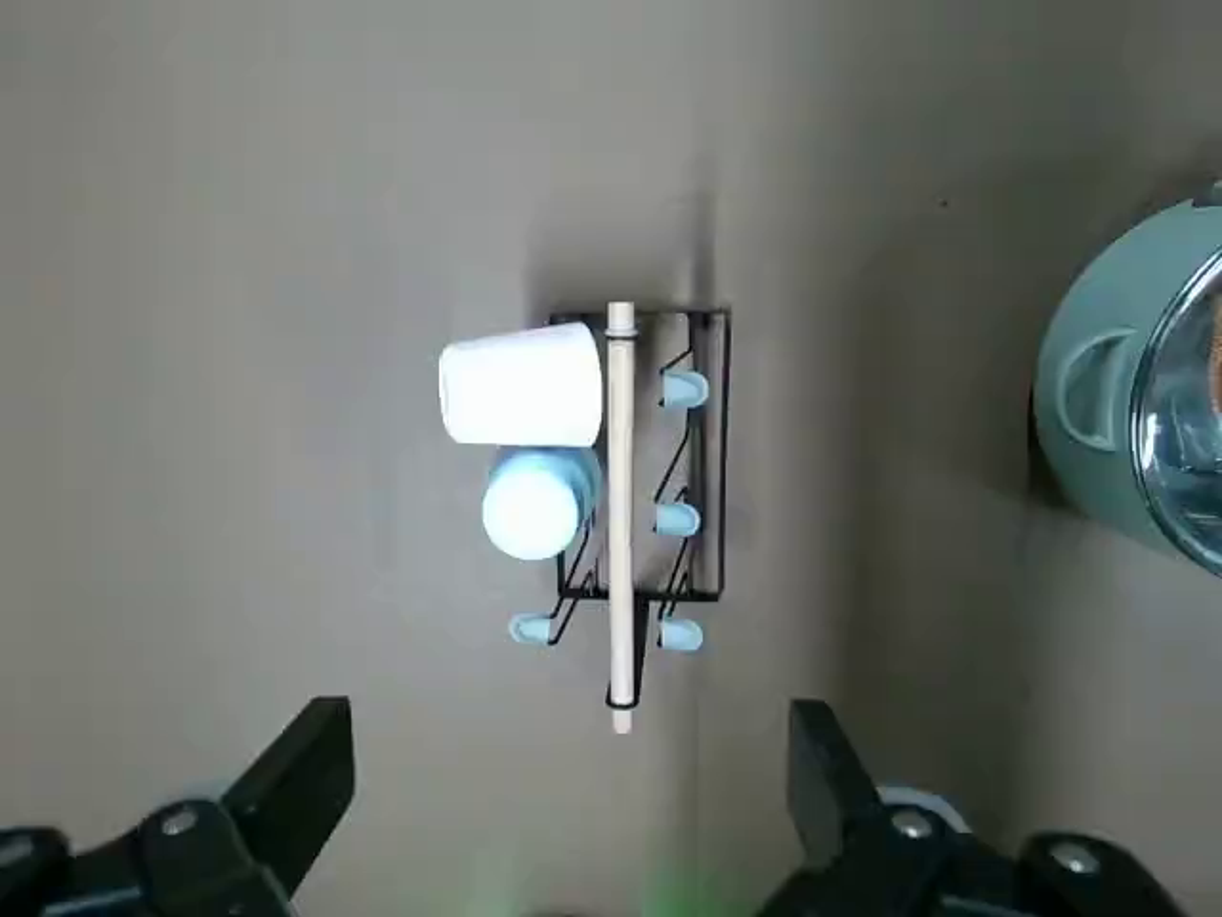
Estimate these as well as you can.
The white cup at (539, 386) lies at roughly 41.3 centimetres from the camera.
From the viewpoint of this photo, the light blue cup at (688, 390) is 40.4 centimetres away.
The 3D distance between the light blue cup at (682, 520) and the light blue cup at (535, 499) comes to 8.5 centimetres.
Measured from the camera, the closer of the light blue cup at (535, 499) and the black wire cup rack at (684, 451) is the light blue cup.
